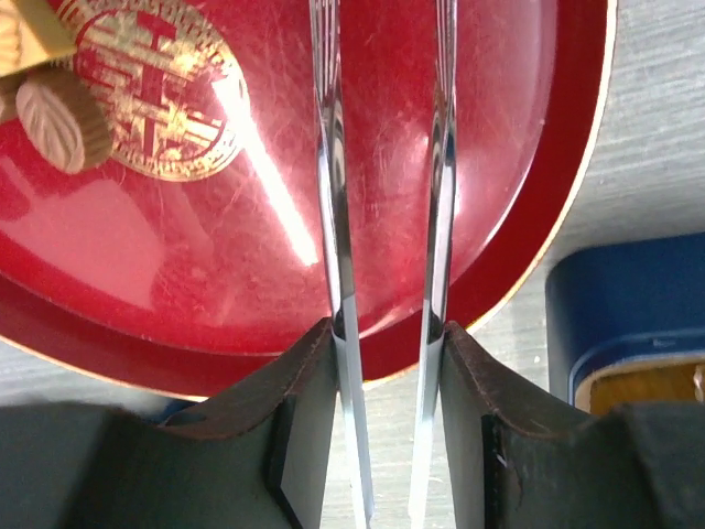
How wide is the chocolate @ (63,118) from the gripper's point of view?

About 2.6 cm

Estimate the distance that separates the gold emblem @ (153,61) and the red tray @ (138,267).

About 10.2 cm

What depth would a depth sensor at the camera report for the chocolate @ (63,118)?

About 16.4 cm

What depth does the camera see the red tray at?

About 22.6 cm

